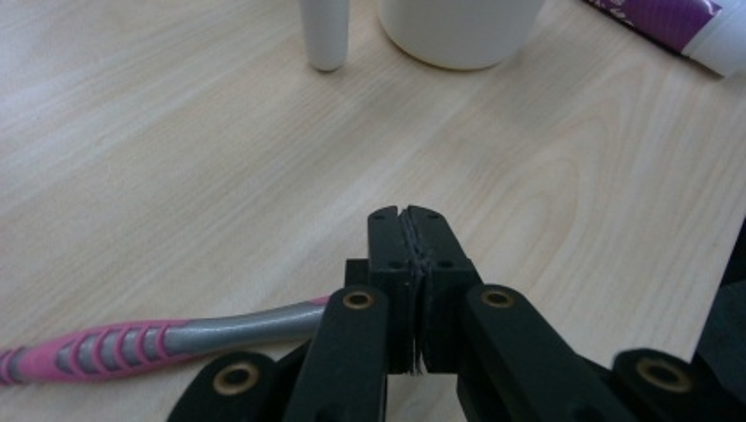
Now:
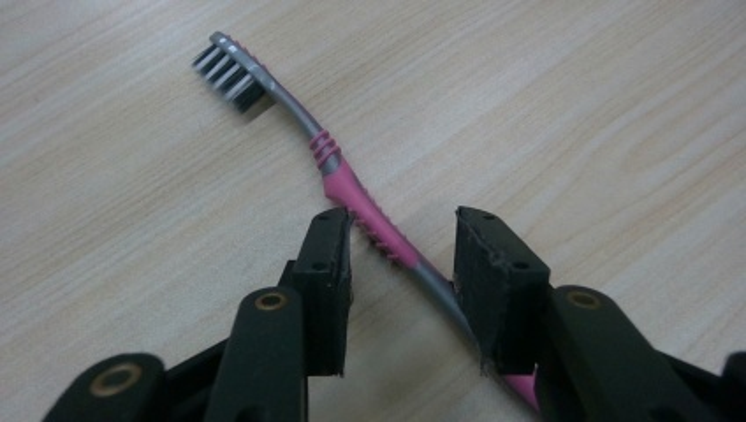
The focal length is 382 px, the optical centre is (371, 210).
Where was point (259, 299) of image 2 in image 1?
on the gripper
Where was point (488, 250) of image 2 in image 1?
on the gripper
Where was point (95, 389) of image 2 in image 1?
on the gripper
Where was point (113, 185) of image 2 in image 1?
out of view
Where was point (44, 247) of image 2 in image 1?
out of view
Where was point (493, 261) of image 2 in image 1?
on the gripper
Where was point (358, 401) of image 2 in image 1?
out of view
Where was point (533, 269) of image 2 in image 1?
on the gripper
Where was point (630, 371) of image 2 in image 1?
on the gripper
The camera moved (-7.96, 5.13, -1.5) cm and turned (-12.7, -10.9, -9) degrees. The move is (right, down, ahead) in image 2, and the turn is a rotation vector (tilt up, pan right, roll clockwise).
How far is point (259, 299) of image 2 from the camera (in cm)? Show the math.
Same point in image 1: it moves with the camera, so can't triangulate
Depth ≈ 6.8 cm
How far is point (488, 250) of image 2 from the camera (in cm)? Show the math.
Same point in image 1: it moves with the camera, so can't triangulate
Depth ≈ 7.6 cm
